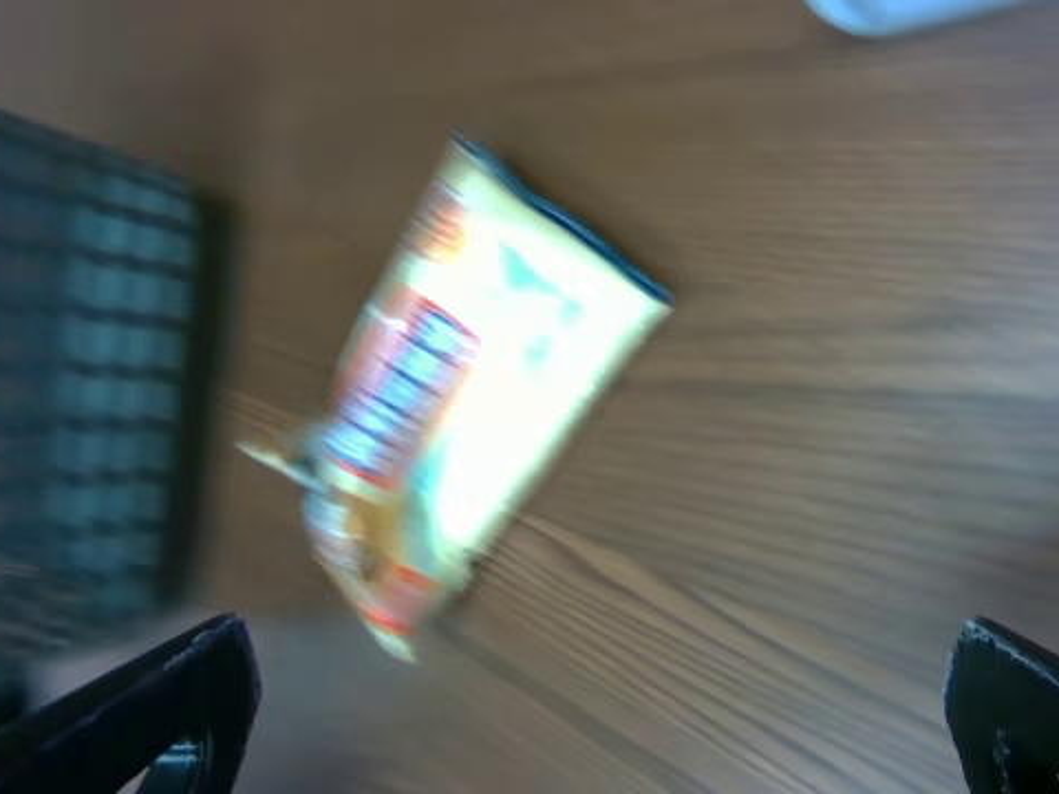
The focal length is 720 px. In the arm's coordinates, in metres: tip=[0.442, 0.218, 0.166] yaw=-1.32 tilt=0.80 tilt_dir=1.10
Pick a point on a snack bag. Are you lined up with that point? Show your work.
Snack bag: pixel (508, 312)
Where the gripper would land if it went straight down: (928, 532)
Offset right in the image: about -0.165 m
Offset up in the image: about 0.085 m
Image right, in the arm's axes = (cos(yaw), sin(yaw)) = (cos(-1.32), sin(-1.32)) = (0.248, -0.969)
Image up, in the arm's axes = (-sin(yaw), cos(yaw)) = (0.969, 0.248)
Move = offset right * image right + offset up * image up = -0.165 * (0.248, -0.969) + 0.085 * (0.969, 0.248) = (0.041, 0.181) m
Goal = tip + move = (0.442, 0.218) + (0.041, 0.181) = (0.483, 0.399) m
Distance to move = sqrt(0.041^2 + 0.181^2) = 0.186 m
Lined up (within 0.02 m)? 0.186 >= 0.02, so no
